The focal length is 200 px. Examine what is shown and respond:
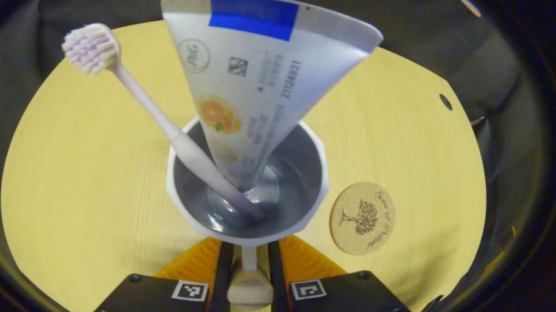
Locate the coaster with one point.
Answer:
[362,218]

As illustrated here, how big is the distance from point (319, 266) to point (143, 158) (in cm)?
21.8

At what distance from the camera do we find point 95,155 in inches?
6.83

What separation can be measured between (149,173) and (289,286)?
19.5cm

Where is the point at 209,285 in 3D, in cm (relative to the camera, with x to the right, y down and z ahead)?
(-3.0, 7.3, 7.1)

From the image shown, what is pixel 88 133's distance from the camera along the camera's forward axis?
177 millimetres

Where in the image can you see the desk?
[74,170]

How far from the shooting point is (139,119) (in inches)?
7.96

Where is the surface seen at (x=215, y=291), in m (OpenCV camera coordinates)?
(-0.025, 0.073, 0.066)

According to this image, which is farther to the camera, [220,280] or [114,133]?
[114,133]

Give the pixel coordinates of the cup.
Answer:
(248, 182)

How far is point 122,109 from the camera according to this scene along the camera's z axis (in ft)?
0.66

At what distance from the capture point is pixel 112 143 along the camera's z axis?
185 millimetres

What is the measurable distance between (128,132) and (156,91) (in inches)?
3.16

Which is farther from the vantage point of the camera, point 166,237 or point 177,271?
point 166,237

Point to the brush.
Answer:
(148, 104)

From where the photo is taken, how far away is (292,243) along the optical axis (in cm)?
11.9

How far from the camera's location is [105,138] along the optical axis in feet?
0.60

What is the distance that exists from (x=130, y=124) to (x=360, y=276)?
0.954 feet

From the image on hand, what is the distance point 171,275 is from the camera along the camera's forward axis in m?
0.07
